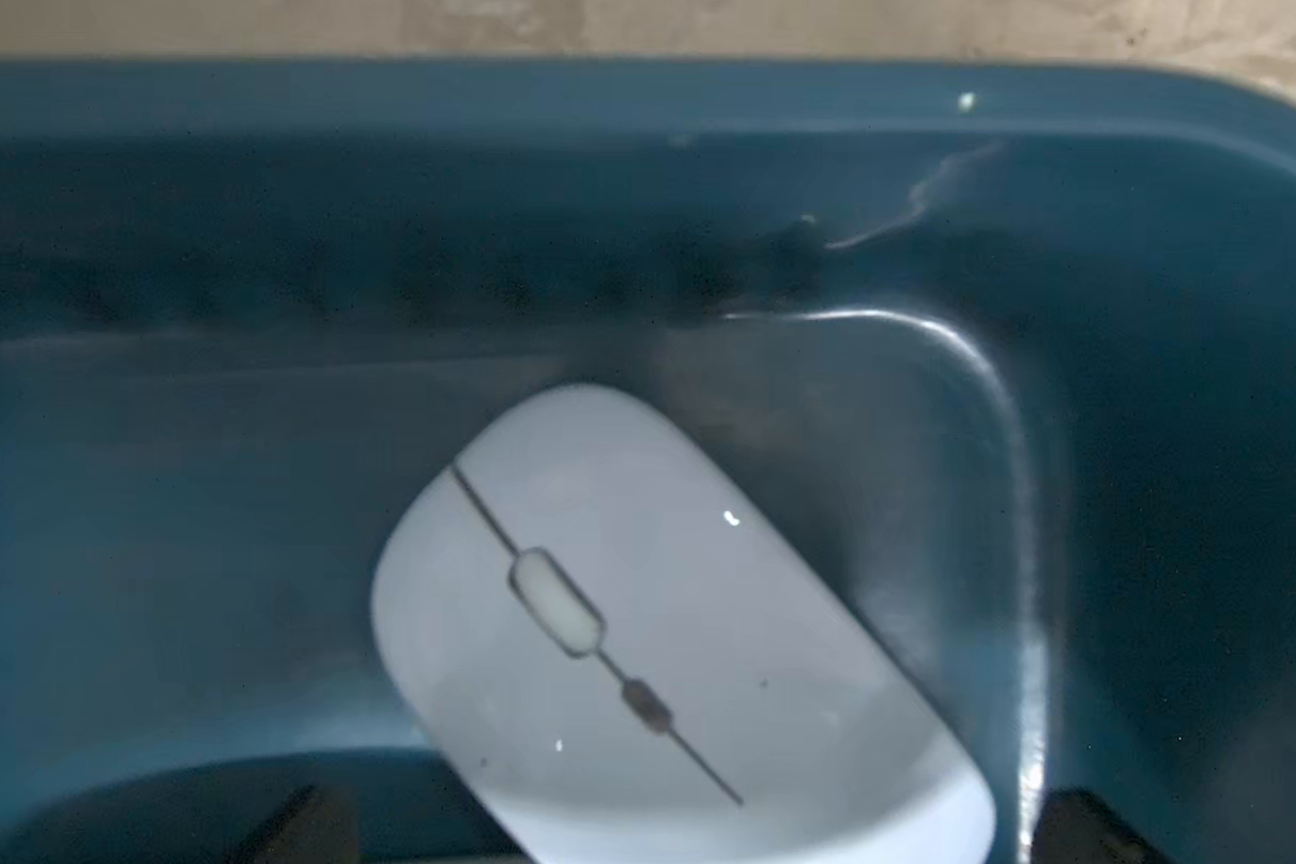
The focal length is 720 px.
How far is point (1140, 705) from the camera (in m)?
0.115
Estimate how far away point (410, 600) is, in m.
0.106
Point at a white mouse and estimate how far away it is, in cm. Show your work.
Pixel: (645, 685)
Edges: (523, 848), (821, 582)
Size in pixels = √((821 - 523)² + (848 - 582)²) = 399 px
True size ≈ 5.5 cm
Distance from the camera = focal length · true size / size in pixels = 720 · 5.5 / 399 = 9.9 cm
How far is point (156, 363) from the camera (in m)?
0.104
